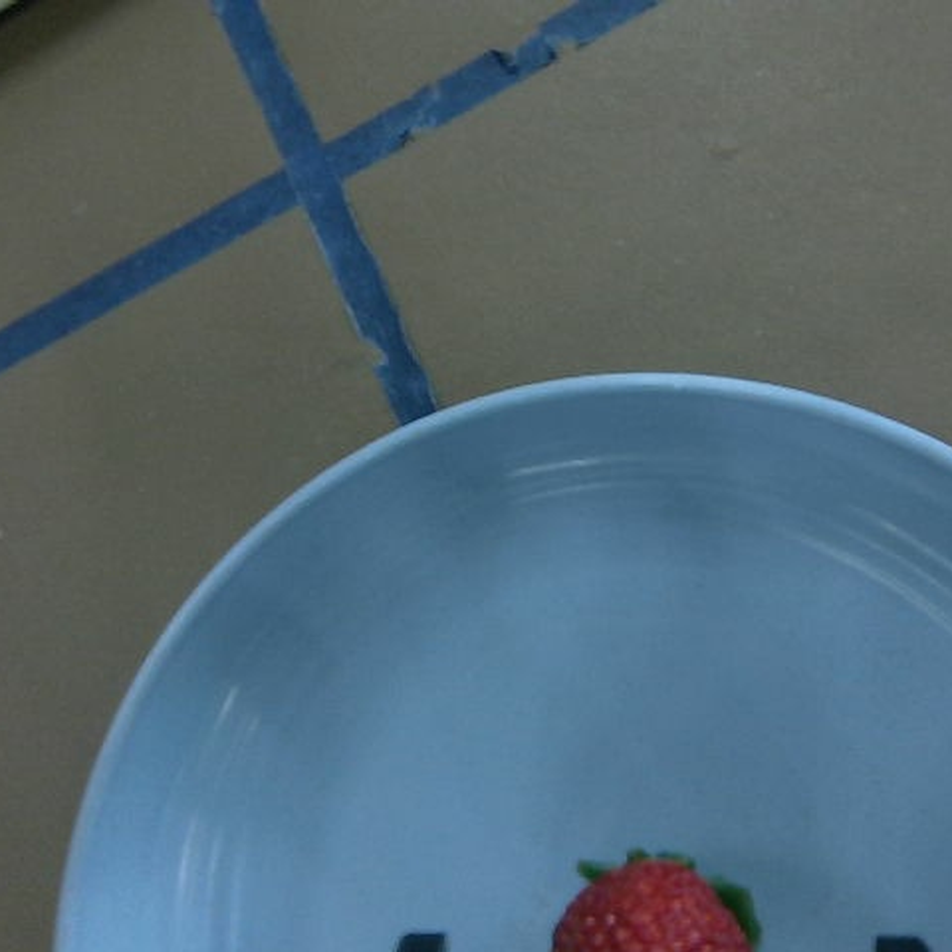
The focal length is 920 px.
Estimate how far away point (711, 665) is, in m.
0.166
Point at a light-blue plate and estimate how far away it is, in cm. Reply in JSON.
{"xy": [730, 623], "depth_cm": 16.6}
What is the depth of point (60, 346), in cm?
20.6
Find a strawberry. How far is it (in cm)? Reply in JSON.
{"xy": [651, 903], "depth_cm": 14.3}
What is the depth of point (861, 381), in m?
0.171
